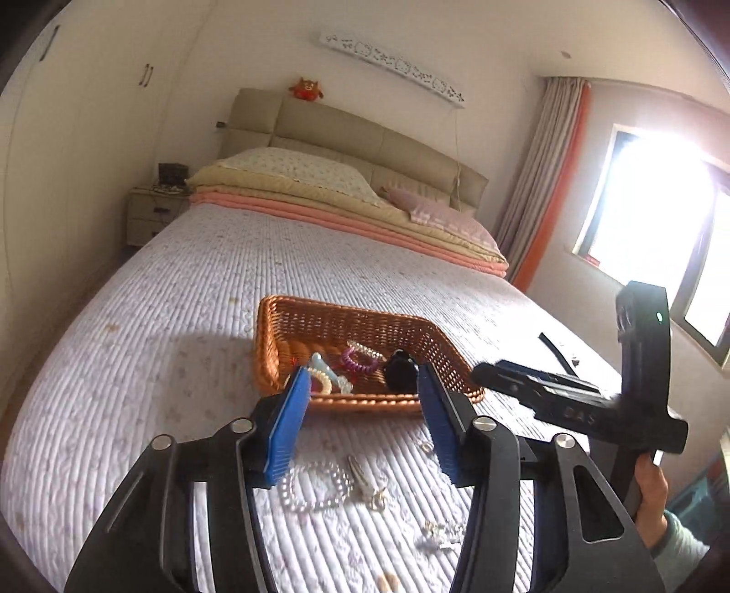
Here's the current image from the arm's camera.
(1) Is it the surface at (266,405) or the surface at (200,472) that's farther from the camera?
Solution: The surface at (266,405).
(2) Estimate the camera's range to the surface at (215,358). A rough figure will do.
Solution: 31 centimeters.
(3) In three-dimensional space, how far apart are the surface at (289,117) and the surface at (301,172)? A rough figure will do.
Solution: 63 centimeters.
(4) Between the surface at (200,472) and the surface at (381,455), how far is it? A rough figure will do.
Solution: 25 centimeters.
